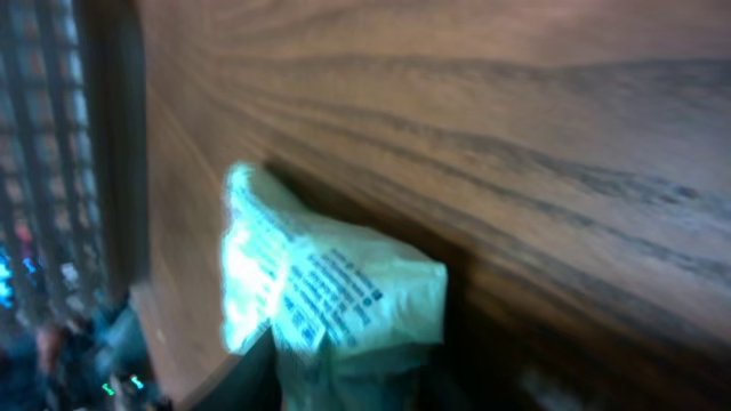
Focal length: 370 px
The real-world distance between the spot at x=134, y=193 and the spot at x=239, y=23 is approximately 29.4 centimeters.
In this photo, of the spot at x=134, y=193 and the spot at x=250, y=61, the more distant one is the spot at x=134, y=193.
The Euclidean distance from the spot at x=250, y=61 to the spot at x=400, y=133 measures 9.6 centimeters.
